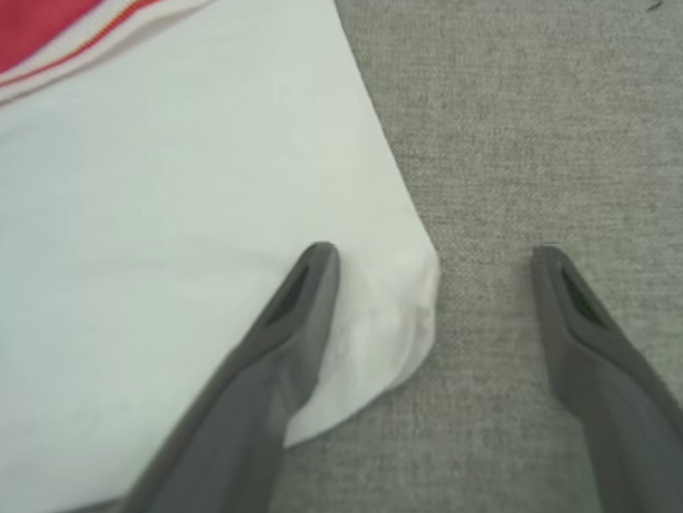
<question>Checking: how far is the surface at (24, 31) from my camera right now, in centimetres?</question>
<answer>It's 12.6cm away.</answer>
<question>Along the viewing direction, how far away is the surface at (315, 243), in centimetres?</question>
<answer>Roughly 10.2cm from the viewpoint.</answer>
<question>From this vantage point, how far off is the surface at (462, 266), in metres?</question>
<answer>Estimated at 0.099m.</answer>
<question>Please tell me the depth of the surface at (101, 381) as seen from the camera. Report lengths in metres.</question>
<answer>Its depth is about 0.093m.</answer>
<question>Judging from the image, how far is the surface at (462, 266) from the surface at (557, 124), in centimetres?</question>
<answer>Around 4.5cm.</answer>
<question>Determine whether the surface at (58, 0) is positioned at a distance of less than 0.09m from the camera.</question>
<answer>no</answer>
